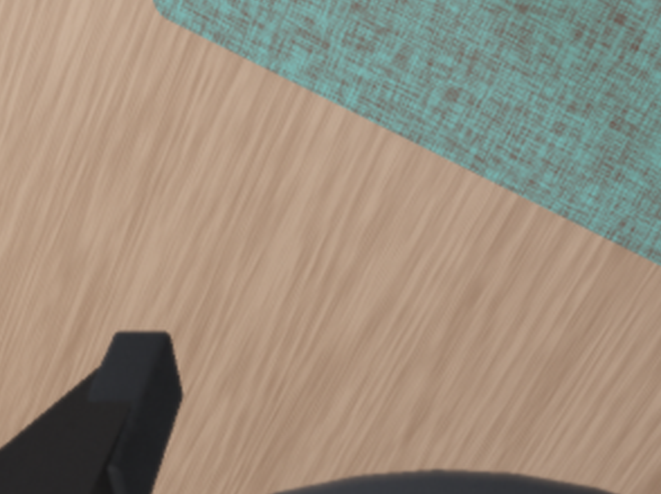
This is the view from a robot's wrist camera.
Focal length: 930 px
As the crow flies, the surface at (574, 185) to the surface at (560, 387) is 11.9 centimetres.
The range from the camera to the surface at (578, 214) is 49.4 centimetres.
The z-distance from the camera to the surface at (7, 48) is 55.5 centimetres.
The distance between the lens and the surface at (574, 185) is 49.0 centimetres.
